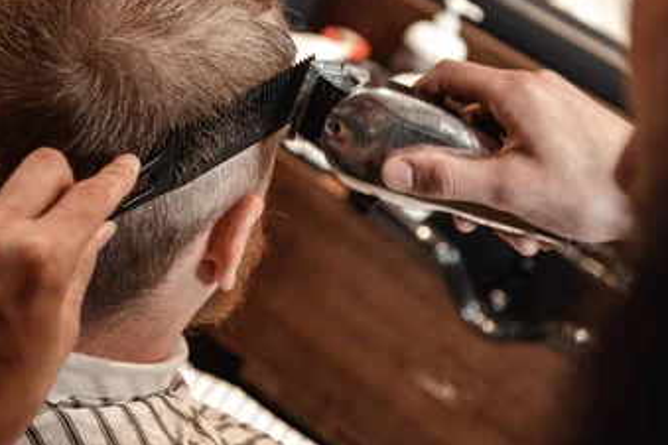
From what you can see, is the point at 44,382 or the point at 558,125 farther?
the point at 558,125

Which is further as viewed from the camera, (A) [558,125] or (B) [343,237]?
(B) [343,237]

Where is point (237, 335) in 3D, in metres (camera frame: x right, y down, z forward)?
(-0.20, 0.23, 2.30)

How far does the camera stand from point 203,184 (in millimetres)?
1119

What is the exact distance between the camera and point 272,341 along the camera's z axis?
89.1 inches

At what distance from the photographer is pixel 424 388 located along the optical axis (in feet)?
6.94

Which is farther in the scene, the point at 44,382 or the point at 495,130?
the point at 495,130

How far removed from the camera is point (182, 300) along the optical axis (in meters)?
1.20

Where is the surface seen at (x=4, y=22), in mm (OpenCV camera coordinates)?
(-313, -190, 1049)

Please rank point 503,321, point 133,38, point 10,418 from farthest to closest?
point 503,321, point 133,38, point 10,418

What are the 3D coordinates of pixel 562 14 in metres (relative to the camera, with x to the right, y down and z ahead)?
(0.49, -0.44, 2.36)

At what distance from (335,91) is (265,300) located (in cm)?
118

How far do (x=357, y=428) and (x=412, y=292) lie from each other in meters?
0.33

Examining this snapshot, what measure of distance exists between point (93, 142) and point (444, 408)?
1.24 metres

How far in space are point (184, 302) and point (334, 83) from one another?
0.97ft

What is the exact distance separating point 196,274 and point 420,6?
4.38 ft

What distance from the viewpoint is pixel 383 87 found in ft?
3.55

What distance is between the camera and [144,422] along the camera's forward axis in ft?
3.80

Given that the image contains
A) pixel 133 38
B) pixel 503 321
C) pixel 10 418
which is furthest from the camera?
pixel 503 321

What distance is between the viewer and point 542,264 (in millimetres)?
2027

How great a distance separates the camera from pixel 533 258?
203cm

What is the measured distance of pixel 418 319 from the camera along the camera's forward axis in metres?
2.08

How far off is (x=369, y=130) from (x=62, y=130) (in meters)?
0.29
